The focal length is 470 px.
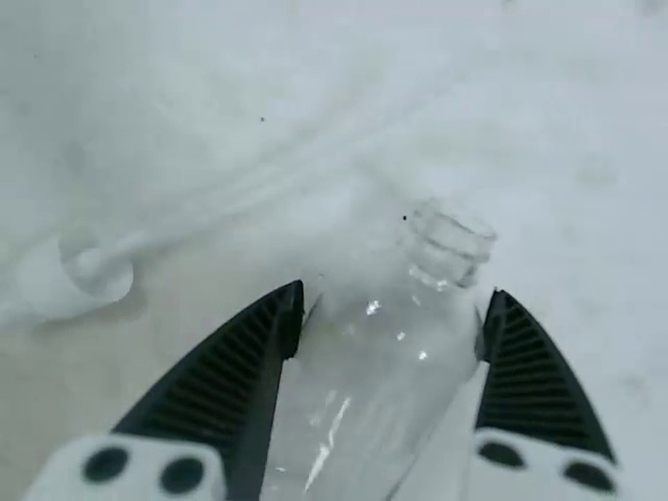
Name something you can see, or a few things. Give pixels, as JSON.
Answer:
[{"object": "bottle", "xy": [365, 365]}]

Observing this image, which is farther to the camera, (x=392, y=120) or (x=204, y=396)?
(x=392, y=120)

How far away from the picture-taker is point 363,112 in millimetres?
133

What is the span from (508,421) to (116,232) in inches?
4.91

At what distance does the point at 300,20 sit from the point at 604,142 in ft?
0.296

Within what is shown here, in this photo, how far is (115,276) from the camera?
152 mm

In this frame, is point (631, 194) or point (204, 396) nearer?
point (204, 396)

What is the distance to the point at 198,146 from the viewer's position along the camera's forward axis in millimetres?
135

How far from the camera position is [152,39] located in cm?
12.7

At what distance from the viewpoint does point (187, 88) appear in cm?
13.0

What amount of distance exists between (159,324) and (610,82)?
154 mm

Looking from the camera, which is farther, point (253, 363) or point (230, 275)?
point (230, 275)

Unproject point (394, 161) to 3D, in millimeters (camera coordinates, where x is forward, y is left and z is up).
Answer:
(139, -15, 26)

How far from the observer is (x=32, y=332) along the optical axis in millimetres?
161

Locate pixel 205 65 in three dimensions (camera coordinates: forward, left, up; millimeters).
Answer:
(128, 38, 50)

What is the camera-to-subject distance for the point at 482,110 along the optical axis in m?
0.131

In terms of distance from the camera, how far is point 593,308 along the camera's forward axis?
0.147 meters
